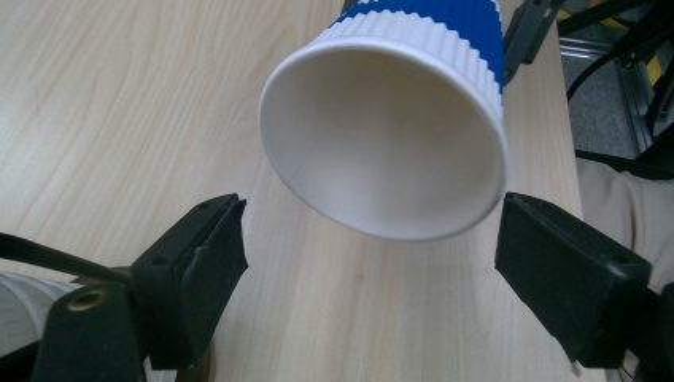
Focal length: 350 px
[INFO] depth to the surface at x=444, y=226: 11.1 centimeters
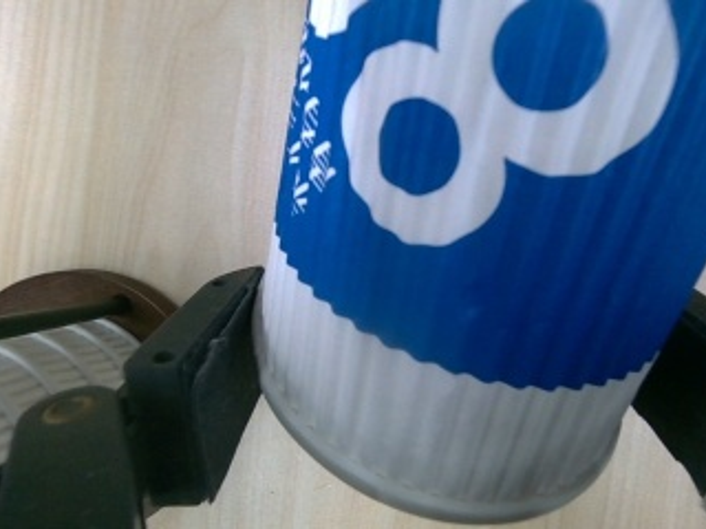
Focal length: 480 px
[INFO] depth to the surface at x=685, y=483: 18.0 centimeters
